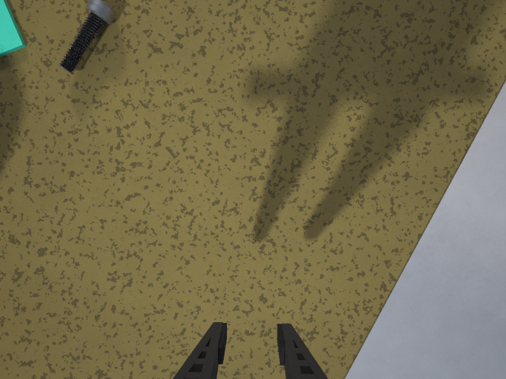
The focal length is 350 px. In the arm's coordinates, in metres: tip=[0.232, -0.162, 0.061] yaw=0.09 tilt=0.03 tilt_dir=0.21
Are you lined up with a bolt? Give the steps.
Bolt: pixel (88, 32)
Spot straight below the gripper: (249, 291)
Error right in the picture ≈ -0.078 m
Error up in the picture ≈ 0.126 m
Picture right, in the arm's axes = (cos(yaw), sin(yaw)) = (cos(0.09), sin(0.09)) = (0.996, 0.090)
Picture up, in the arm's axes = (-sin(yaw), cos(yaw)) = (-0.090, 0.996)
Move = error right × picture right + error up × picture up = -0.078 × (0.996, 0.090) + 0.126 × (-0.090, 0.996) = (-0.089, 0.118) m
Target = tip + move = (0.232, -0.162) + (-0.089, 0.118) = (0.143, -0.044) m
Length of the move = √((-0.089)² + 0.118²) = 0.148 m
Lined up (within 0.02 m)? 0.148 ≥ 0.02, so no
